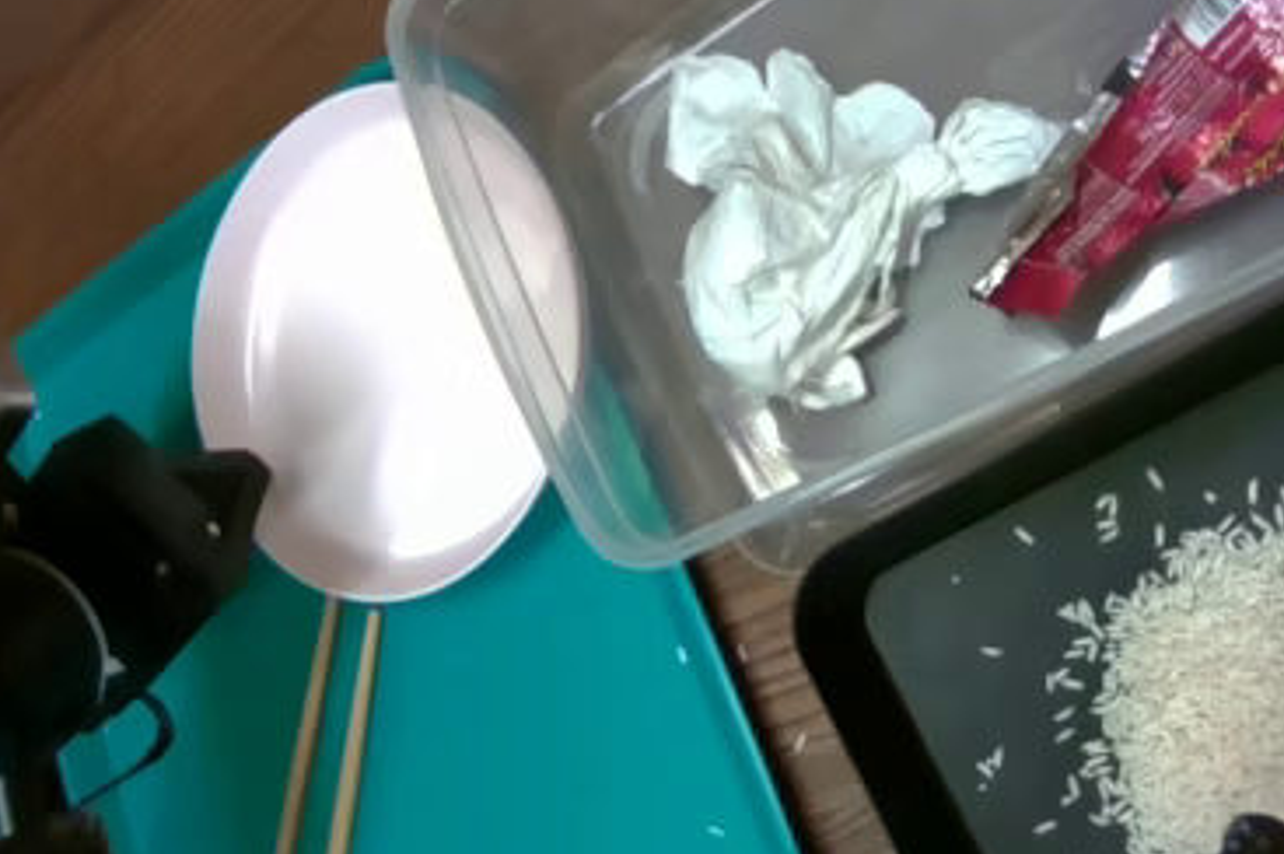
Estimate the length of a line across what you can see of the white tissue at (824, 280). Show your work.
Real size ~ 10.3 cm
Endpoints: (795, 405), (871, 84)
Size in the image = sqrt((871 - 795)**2 + (405 - 84)**2) = 330 px
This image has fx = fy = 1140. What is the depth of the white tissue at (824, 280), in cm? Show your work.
Distance from the camera = focal length * real size / size in the image = 1140 * 10.3 / 330 = 35.6 cm
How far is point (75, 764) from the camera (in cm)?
49.2
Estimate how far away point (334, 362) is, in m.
0.45
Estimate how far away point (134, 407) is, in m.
0.50
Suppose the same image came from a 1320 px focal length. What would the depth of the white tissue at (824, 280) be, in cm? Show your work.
Distance from the camera = focal length * real size / size in the image = 1320 * 10.3 / 330 = 41.2 cm
